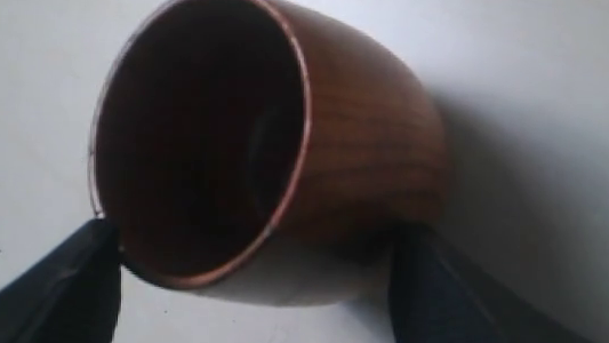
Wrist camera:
Operator: Teleop here, how wide is the wooden cup at pixel column 265, row 142 so I can set the jaws?
(A) 0.009 m
(B) 0.062 m
(C) 0.033 m
(D) 0.017 m
Robot: (B) 0.062 m
Operator: i need the depth for the wooden cup at pixel column 265, row 142
(A) 0.342 m
(B) 0.095 m
(C) 0.649 m
(D) 0.180 m
Robot: (D) 0.180 m
Operator: What's the real length of the wooden cup at pixel column 265, row 142, longest dimension?
(A) 0.127 m
(B) 0.182 m
(C) 0.088 m
Robot: (C) 0.088 m
